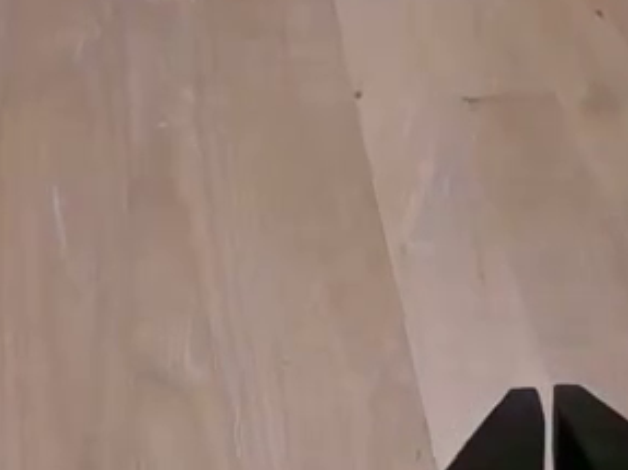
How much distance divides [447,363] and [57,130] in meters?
0.181

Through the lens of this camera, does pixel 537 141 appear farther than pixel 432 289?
Yes

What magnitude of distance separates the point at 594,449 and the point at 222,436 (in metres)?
0.180

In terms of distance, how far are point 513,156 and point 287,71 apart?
4.22 inches

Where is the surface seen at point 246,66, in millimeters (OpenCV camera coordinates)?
(-27, -73, 332)

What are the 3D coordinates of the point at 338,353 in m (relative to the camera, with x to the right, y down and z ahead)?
(0.009, 0.042, 0.254)

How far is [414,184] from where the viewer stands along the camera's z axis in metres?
0.294

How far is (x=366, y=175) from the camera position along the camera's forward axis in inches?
11.69

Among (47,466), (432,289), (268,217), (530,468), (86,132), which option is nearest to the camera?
(530,468)

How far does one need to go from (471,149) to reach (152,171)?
0.130 metres

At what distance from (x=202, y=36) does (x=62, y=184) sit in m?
0.095

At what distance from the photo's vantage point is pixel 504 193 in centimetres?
29.0

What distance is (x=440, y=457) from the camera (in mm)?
230

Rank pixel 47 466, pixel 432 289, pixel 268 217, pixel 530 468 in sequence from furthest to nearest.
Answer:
pixel 268 217 → pixel 432 289 → pixel 47 466 → pixel 530 468

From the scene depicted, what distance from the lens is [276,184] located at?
0.295m

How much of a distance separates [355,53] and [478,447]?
0.279m

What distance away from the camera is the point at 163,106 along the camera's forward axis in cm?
31.9

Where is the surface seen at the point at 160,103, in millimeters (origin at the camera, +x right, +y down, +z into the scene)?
(-61, -54, 320)

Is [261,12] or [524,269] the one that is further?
[261,12]

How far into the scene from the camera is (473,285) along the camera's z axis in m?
0.266

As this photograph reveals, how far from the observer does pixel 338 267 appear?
27.3cm

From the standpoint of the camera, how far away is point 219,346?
25.7 centimetres

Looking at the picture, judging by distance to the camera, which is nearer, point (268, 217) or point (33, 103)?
point (268, 217)
